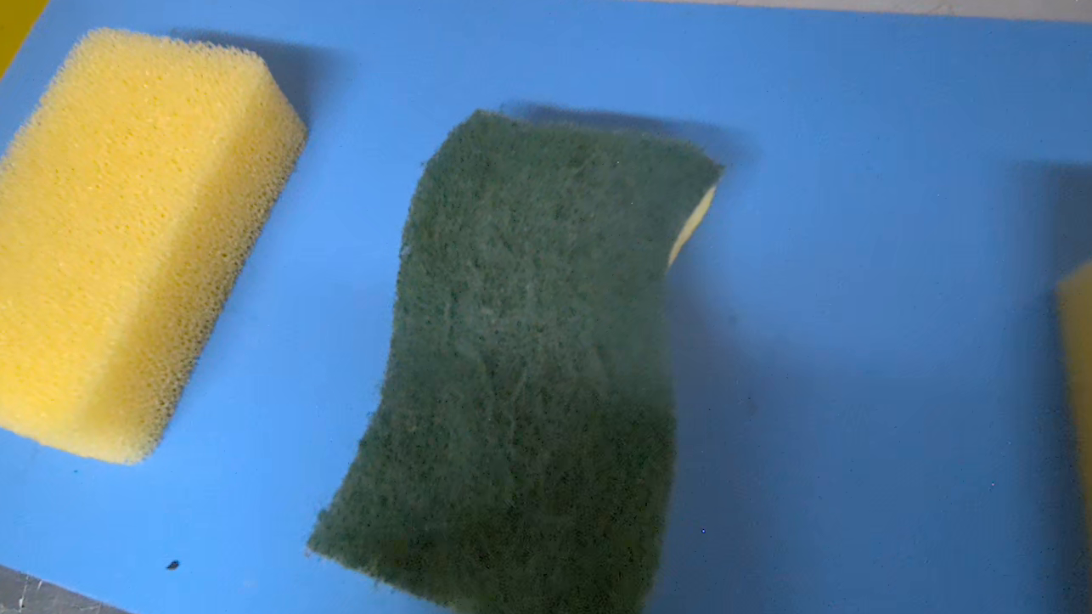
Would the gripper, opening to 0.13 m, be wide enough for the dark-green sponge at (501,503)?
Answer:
yes
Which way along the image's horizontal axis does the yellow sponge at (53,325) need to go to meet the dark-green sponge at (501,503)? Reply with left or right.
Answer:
right
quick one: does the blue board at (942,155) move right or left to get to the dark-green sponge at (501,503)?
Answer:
left
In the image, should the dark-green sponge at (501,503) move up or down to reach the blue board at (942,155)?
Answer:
up
